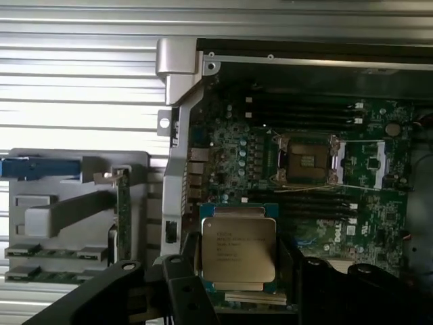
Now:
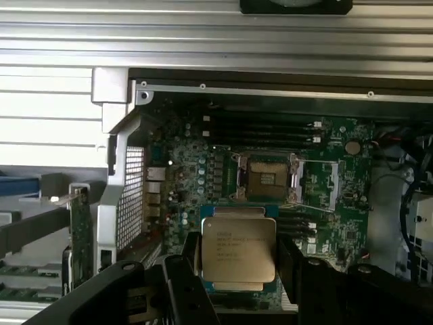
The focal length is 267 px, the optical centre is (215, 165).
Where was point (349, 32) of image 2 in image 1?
[388, 15]
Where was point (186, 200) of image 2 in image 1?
[226, 182]
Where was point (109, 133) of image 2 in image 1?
[172, 105]
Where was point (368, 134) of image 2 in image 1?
[408, 116]
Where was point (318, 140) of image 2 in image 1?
[360, 121]
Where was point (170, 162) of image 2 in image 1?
[211, 144]
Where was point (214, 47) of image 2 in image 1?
[253, 31]
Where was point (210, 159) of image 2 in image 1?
[250, 141]
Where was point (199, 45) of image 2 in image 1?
[238, 28]
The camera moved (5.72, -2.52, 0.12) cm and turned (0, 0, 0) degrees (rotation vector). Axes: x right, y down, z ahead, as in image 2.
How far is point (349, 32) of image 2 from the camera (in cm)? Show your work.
Match in image 1: (388, 15)
Lens distortion: small
Without the rotation = (388, 15) rotated by (0, 0, 0) degrees = (388, 15)
Parallax in x = 388 - 349 = 39 px
Pixels from centre = 388 - 215 = 173 px
Depth = (focal length × move right - pixels from centre × move ahead) / parallax = (267 × 5.72 - 173 × 0.12) / 39 = (1527.24 - 20.76) / 39 = 1506.48 / 39 = 38.6 cm
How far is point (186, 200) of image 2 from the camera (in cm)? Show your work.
Match in image 1: (226, 182)
Lens distortion: small
Without the rotation = (226, 182) rotated by (0, 0, 0) degrees = (226, 182)
Parallax in x = 226 - 186 = 40 px
Pixels from centre = 226 - 215 = 11 px
Depth = (focal length × move right - pixels from centre × move ahead) / parallax = (267 × 5.72 - 11 × 0.12) / 40 = (1527.24 - 1.32) / 40 = 1525.92 / 40 = 38.1 cm
